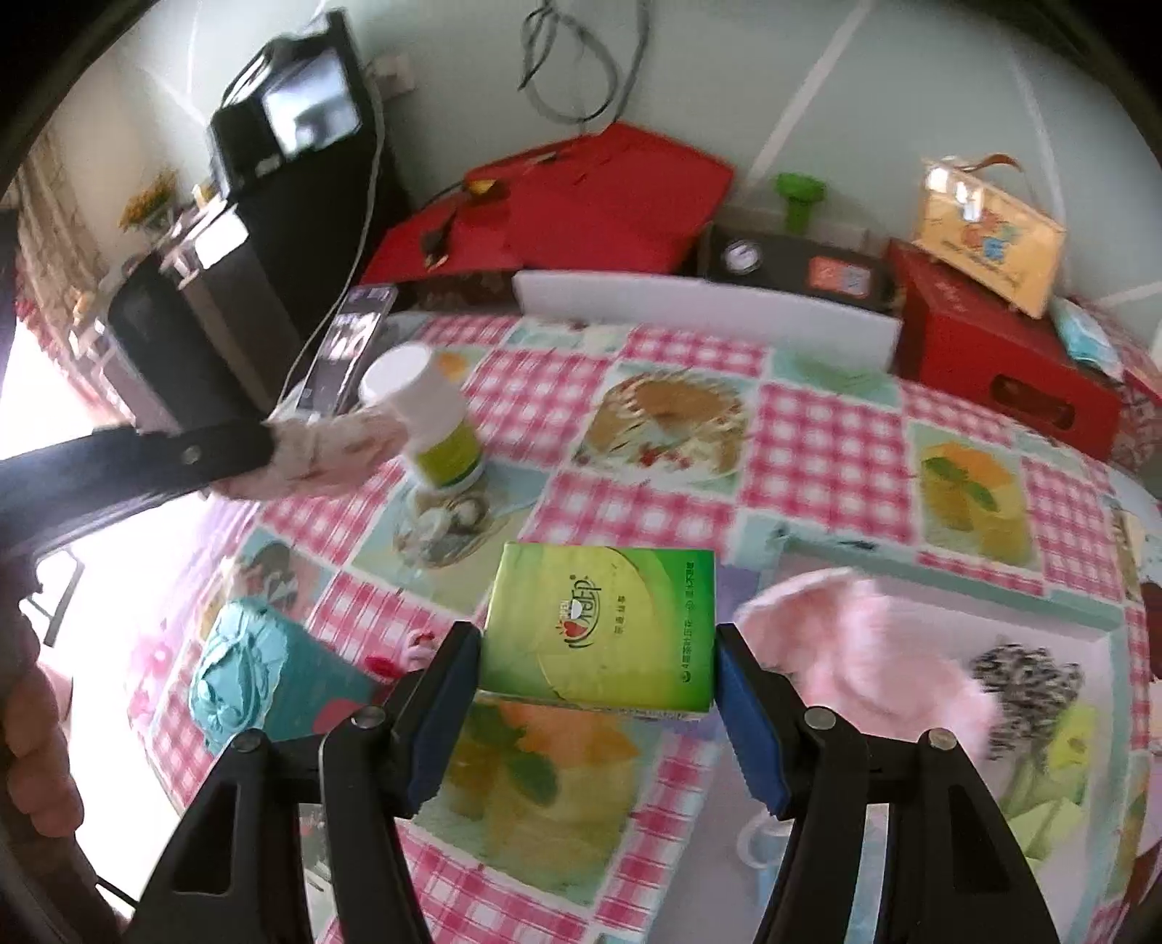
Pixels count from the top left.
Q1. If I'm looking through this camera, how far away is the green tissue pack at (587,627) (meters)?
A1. 0.116 meters

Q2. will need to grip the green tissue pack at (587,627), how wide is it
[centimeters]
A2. 6.2 centimeters

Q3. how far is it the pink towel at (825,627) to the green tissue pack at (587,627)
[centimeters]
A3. 11.2 centimeters

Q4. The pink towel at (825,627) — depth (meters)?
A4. 0.164 meters

